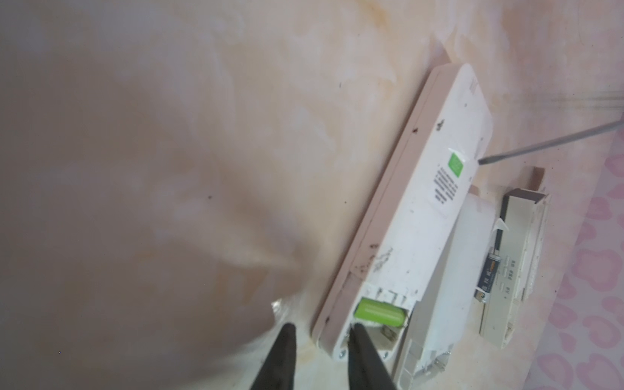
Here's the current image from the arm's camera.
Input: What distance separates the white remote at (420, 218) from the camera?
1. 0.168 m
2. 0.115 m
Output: 2.
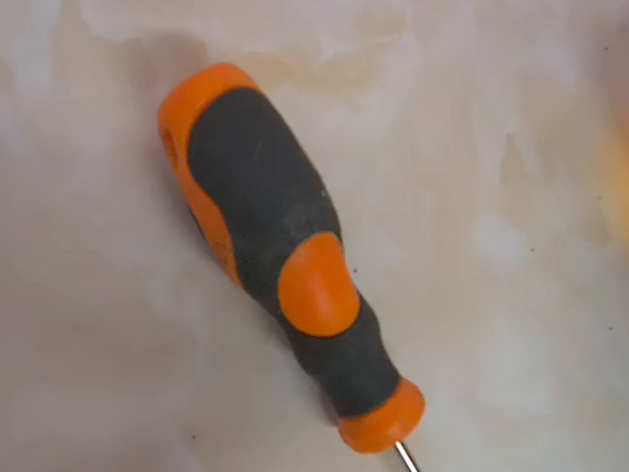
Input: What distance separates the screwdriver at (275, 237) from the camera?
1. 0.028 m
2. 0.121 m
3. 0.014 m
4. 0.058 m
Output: 2.
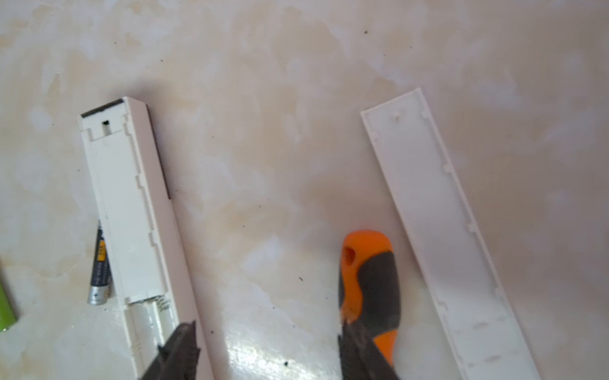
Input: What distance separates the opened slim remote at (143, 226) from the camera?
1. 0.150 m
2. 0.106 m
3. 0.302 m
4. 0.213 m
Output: 1.
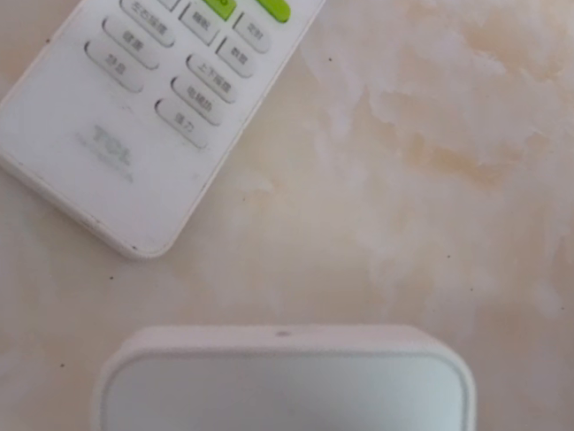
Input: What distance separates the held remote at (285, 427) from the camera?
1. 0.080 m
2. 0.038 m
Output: 1.
